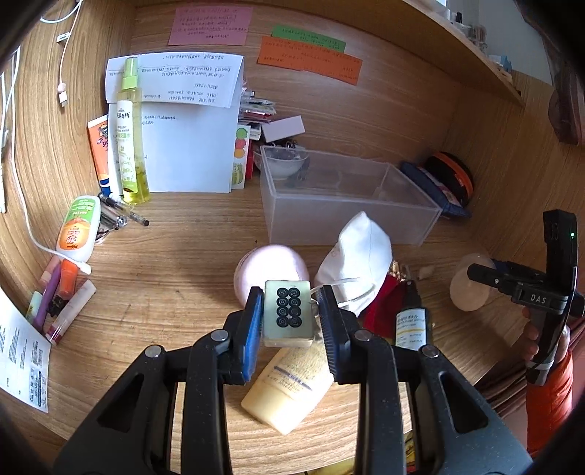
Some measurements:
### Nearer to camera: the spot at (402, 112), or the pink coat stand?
pink coat stand not visible

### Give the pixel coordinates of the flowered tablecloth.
not found

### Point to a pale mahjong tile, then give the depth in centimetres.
(288, 317), 10.8 cm

